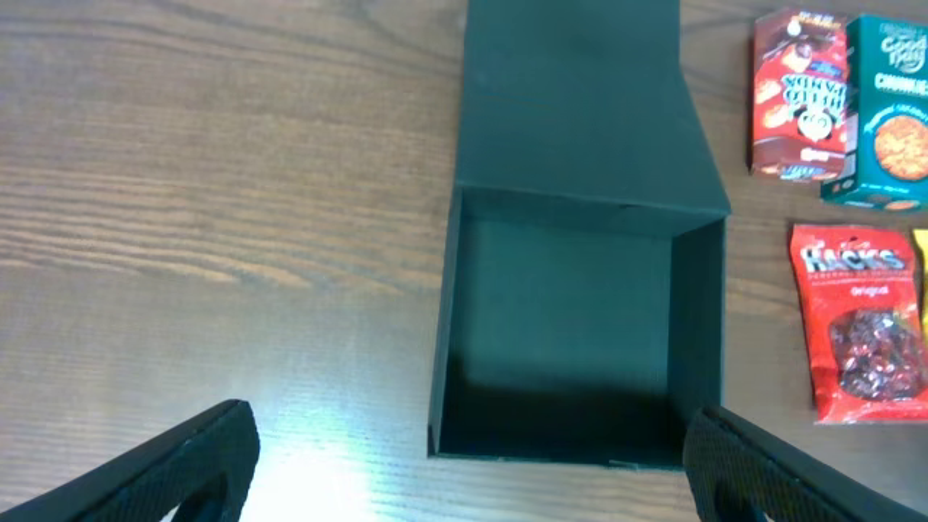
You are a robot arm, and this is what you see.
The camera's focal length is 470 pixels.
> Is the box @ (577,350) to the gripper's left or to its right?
Right
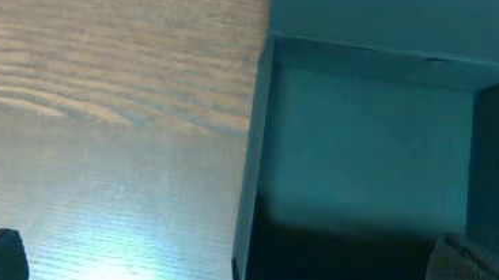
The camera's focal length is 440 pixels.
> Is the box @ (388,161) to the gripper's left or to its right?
Right
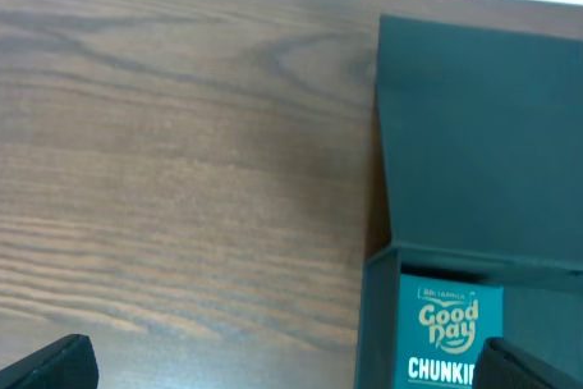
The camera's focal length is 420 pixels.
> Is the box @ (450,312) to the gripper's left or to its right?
Right
